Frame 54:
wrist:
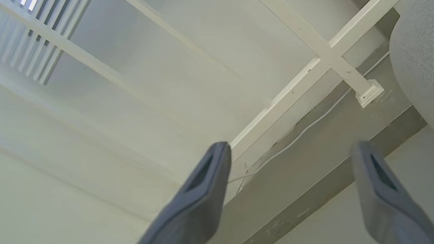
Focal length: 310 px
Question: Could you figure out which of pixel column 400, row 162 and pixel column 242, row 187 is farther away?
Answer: pixel column 242, row 187

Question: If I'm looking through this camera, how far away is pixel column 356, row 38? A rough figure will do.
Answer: 67 cm

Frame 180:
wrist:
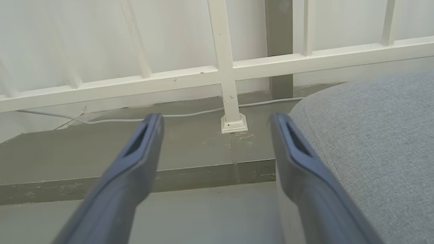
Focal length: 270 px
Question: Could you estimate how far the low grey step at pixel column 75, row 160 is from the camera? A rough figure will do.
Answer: 73 cm

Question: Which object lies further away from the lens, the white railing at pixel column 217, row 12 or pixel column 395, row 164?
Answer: the white railing at pixel column 217, row 12

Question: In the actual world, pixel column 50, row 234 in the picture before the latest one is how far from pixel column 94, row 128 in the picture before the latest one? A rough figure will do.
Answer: 33 cm

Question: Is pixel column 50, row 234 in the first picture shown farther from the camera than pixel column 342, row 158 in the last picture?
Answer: yes

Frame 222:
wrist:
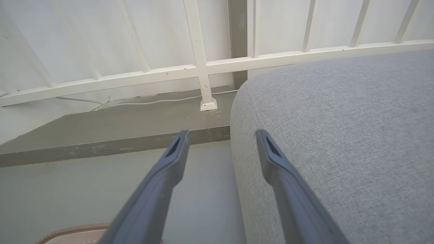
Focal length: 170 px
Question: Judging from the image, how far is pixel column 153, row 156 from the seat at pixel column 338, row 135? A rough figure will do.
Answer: 59 cm

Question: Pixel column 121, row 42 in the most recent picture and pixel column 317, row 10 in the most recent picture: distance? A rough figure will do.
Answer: 80 cm

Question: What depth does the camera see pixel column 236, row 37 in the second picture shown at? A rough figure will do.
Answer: 85 cm

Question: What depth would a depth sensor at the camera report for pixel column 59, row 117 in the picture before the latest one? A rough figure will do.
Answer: 91 cm

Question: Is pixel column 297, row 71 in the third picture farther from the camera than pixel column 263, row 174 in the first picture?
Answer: no

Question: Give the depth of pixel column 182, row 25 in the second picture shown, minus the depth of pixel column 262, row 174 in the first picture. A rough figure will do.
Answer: -19 cm

